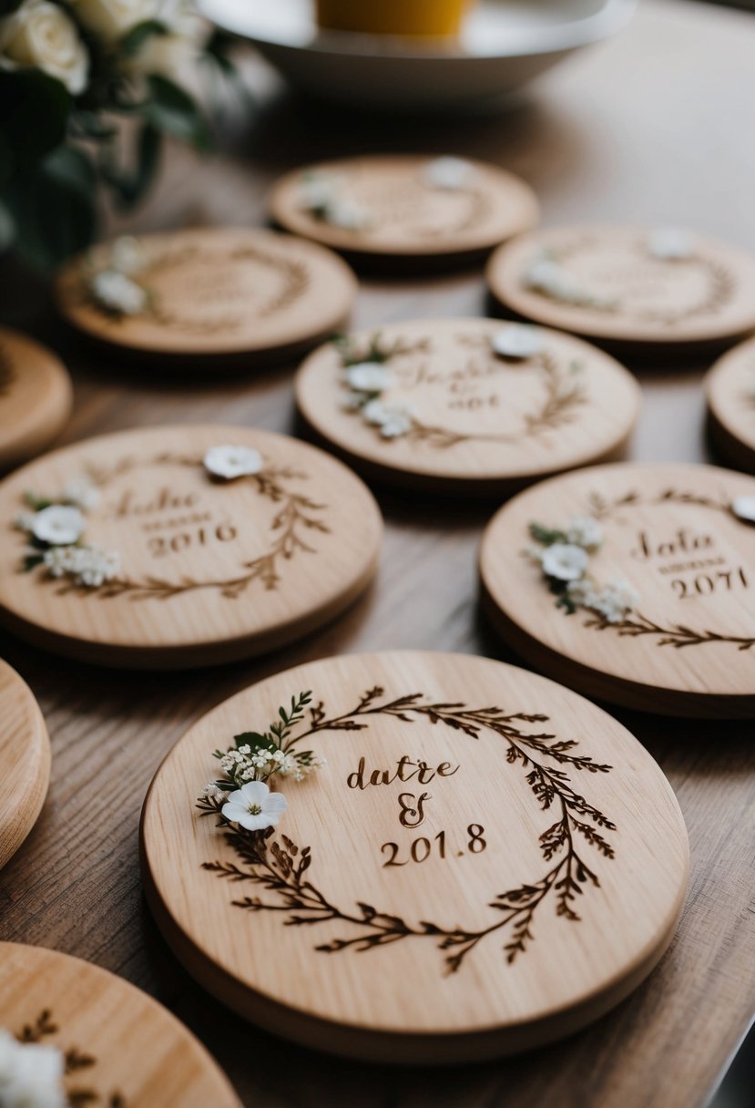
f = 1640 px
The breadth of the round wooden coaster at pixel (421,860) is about 0.099 m.
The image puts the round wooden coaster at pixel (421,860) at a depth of 0.302 m.
